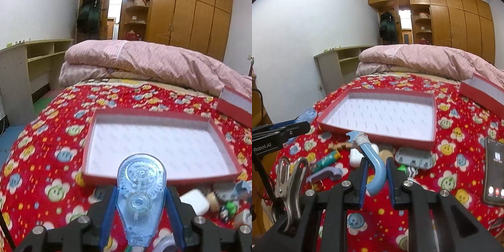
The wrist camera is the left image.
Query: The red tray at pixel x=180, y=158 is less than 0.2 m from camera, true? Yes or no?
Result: no
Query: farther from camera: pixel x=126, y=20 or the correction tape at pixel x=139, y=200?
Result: pixel x=126, y=20
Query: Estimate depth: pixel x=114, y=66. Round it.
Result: 0.78 m
